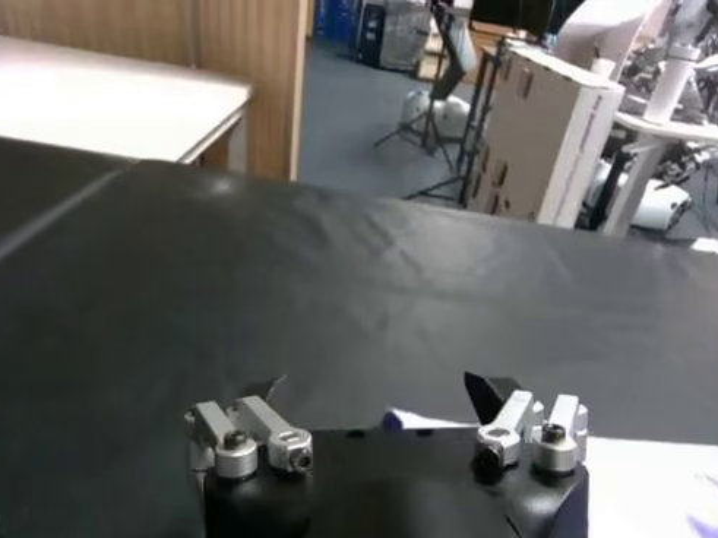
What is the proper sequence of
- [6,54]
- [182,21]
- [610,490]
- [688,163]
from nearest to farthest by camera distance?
[610,490], [6,54], [182,21], [688,163]

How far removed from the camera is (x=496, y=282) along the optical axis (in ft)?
1.597

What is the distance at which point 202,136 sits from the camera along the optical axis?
780 millimetres

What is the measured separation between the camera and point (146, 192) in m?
0.540

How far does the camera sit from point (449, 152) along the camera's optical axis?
3515 millimetres

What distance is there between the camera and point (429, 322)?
16.32 inches

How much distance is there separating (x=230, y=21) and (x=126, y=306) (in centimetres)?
99.4

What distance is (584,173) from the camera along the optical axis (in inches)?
50.49

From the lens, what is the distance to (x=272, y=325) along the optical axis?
0.382m

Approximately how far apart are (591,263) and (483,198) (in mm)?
1360

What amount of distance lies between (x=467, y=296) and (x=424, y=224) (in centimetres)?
14.1

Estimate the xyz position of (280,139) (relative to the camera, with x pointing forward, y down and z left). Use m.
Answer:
(1.104, -0.297, 0.181)

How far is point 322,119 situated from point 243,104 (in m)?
2.863

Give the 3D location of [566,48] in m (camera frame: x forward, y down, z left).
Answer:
(2.509, -1.157, -1.093)

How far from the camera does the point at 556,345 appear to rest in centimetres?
41.2

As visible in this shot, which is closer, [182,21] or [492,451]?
[492,451]

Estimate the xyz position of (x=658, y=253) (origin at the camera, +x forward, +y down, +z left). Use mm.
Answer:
(602, -19, -380)

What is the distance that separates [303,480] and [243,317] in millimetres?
251

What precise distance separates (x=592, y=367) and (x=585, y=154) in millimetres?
1025

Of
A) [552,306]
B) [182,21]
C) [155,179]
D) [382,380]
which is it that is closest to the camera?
[382,380]

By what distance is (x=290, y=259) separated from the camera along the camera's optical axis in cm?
46.7

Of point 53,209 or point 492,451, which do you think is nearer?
point 492,451

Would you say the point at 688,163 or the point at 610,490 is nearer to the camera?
the point at 610,490
